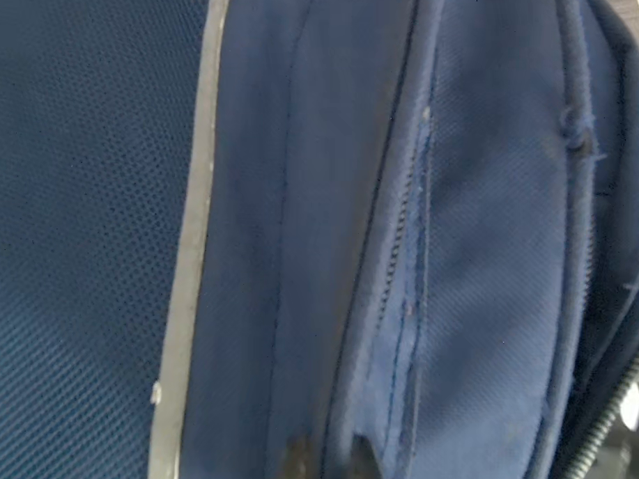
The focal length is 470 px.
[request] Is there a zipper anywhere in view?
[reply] Yes, there is.
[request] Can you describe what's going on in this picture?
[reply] This is a close-up of a navy blue fabric item, probably a bag, filling nearly the whole view. A pale grey strip runs down its left side beside a mesh-like textured panel, and there are zippers and piped seams further right. The picture is a bit blurry, with small dark tips just showing at the bottom edge.
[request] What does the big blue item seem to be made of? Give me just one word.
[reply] Fabric
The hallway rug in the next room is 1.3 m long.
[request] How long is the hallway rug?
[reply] It's 1.3 m long.
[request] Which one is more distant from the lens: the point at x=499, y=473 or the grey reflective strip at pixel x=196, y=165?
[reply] the grey reflective strip at pixel x=196, y=165
